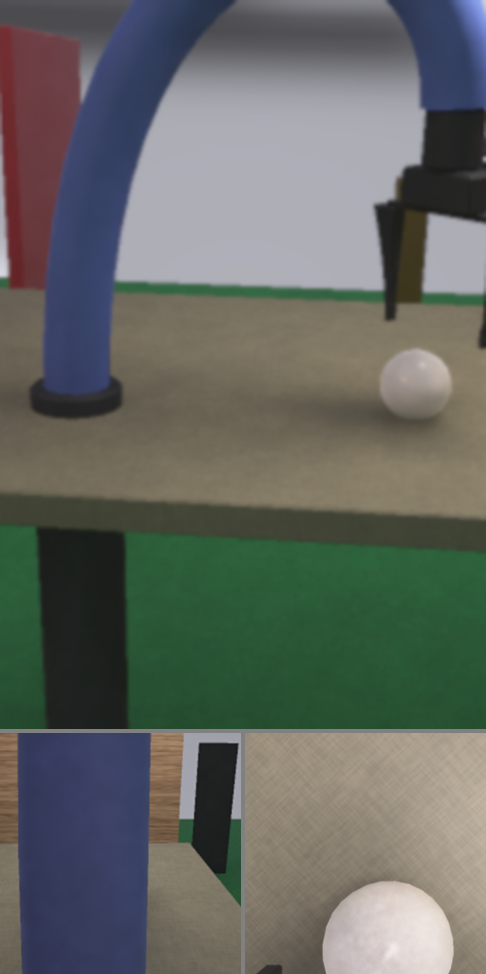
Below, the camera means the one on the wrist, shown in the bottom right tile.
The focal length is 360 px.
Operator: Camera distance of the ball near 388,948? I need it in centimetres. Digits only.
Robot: 15.4
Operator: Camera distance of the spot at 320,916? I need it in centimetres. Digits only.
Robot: 22.8
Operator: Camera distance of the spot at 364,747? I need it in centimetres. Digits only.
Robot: 22.3
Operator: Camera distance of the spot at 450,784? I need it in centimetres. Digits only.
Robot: 21.4
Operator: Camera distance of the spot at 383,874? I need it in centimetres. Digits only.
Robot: 22.1
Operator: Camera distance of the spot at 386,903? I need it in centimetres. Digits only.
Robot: 16.5
